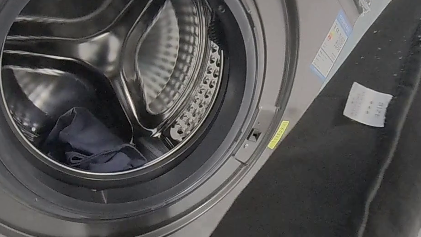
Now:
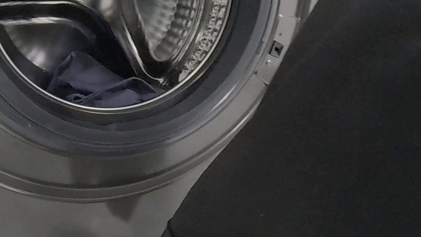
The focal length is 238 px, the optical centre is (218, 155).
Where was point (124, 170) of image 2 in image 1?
[111, 232]
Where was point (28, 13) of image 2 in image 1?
[36, 63]
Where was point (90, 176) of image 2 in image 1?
[81, 235]
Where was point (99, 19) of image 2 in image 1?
[101, 76]
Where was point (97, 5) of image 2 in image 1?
[102, 58]
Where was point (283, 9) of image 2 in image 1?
[263, 101]
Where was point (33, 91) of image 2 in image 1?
[38, 160]
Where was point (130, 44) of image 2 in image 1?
[127, 99]
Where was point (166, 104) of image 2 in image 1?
[154, 173]
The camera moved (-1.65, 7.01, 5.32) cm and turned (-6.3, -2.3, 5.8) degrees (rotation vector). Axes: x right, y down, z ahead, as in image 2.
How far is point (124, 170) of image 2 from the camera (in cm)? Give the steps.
Same point in image 1: (111, 232)
Lens distortion: too large to triangulate
Depth: about 27.7 cm
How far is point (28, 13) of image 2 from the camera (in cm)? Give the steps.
Same point in image 1: (36, 63)
Lens distortion: too large to triangulate
Depth: about 31.6 cm
